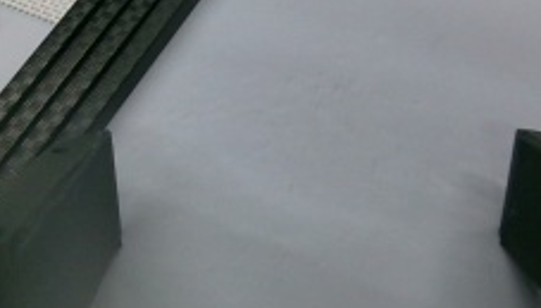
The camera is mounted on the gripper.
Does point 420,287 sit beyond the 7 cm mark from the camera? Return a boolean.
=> True
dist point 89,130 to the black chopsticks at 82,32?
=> 2.6 cm.
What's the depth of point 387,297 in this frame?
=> 10.0 cm.
